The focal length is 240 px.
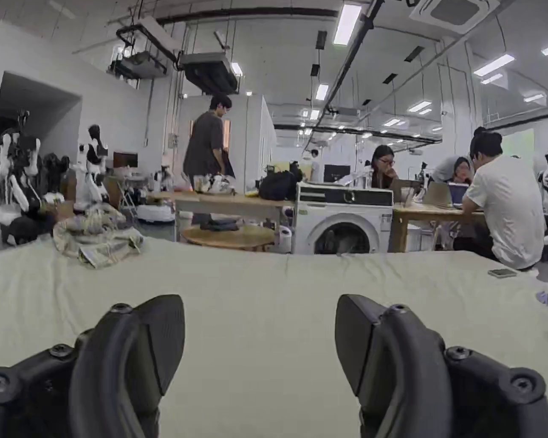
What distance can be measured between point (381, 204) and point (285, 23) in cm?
629.6

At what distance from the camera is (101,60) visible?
13.031 ft

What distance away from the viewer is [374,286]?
2.246 feet

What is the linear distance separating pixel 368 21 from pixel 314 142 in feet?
16.677

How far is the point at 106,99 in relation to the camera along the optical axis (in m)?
3.962

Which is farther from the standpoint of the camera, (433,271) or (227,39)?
(227,39)

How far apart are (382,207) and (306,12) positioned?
3590mm

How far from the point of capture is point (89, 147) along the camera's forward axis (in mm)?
2715

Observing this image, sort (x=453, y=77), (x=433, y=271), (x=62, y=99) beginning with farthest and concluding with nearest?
(x=453, y=77), (x=62, y=99), (x=433, y=271)

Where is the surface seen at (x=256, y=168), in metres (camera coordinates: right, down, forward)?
(-0.453, -1.313, 6.153)

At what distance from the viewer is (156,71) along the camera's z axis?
4642mm

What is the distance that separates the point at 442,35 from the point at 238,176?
7039 millimetres

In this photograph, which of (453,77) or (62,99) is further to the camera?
(453,77)

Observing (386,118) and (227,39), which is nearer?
(227,39)

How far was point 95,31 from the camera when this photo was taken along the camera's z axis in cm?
369.7

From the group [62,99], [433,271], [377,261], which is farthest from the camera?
[62,99]

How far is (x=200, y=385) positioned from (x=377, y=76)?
32.346 feet

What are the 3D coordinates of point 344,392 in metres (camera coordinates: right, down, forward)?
(0.109, 0.265, 0.300)

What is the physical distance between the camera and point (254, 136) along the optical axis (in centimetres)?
604.3

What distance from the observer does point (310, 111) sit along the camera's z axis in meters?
7.871

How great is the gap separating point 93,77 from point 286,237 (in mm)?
5142

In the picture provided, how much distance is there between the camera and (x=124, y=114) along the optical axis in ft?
15.183

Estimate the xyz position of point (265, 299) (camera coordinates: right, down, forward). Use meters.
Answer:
(-0.020, 0.205, 0.600)
